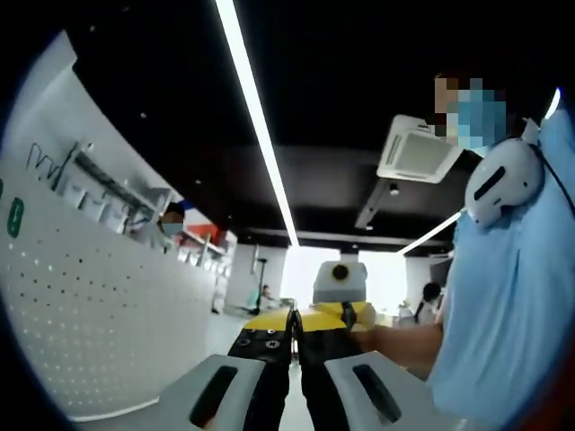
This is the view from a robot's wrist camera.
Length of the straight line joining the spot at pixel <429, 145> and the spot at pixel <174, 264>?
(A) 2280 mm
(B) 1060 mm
A
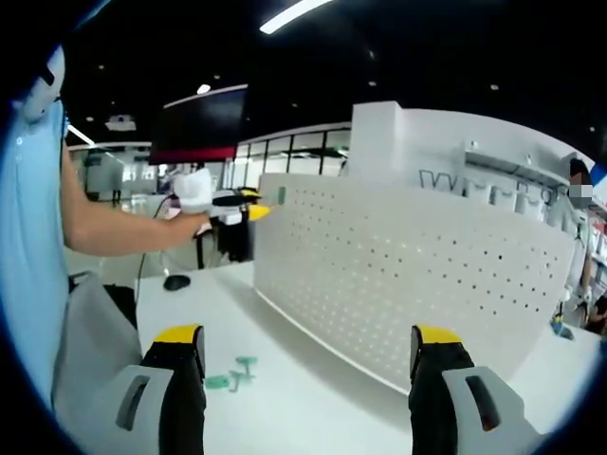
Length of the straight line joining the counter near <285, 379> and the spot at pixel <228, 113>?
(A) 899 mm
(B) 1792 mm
A
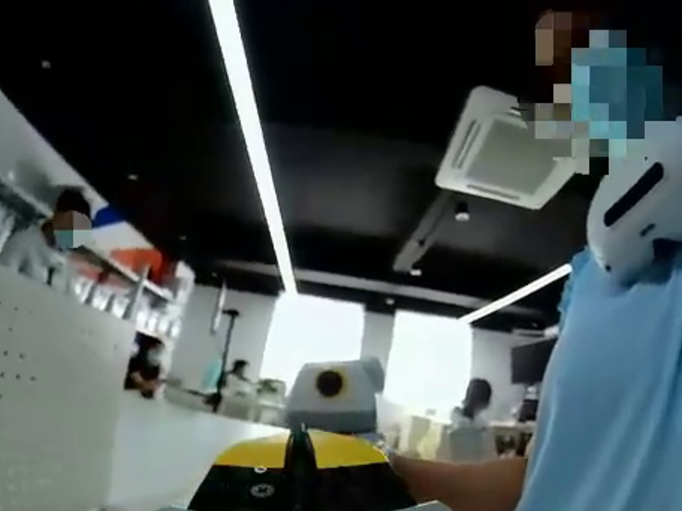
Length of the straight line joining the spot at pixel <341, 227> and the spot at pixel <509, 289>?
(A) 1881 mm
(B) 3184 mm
B
